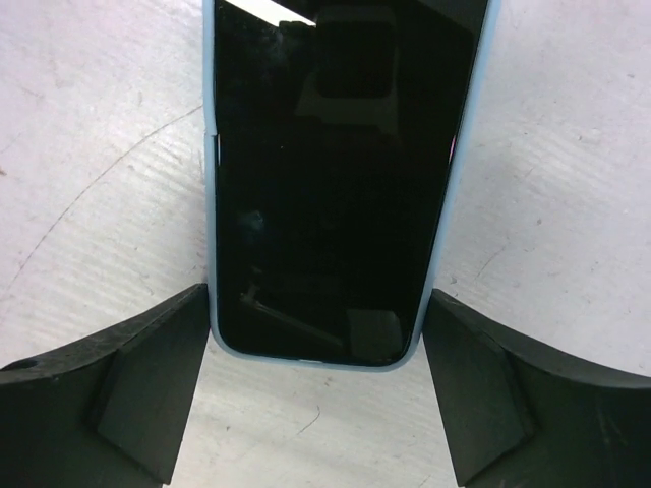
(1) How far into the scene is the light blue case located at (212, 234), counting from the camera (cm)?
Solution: Roughly 12 cm.
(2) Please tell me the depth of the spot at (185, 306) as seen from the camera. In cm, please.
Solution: Roughly 12 cm.
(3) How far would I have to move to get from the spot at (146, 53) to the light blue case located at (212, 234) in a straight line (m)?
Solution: Roughly 0.06 m.
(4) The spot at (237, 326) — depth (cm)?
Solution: Roughly 14 cm.
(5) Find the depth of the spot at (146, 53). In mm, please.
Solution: Roughly 113 mm.
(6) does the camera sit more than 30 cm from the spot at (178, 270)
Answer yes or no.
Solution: No.
